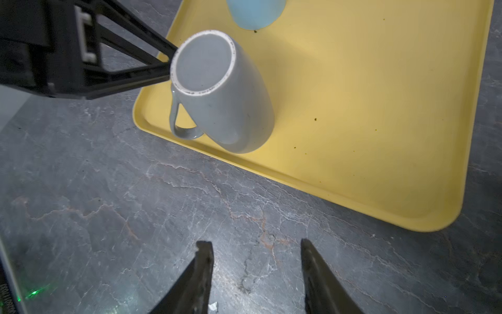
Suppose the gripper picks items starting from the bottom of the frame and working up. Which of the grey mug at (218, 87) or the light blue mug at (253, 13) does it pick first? the grey mug
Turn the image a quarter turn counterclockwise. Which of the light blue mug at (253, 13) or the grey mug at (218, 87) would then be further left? the light blue mug
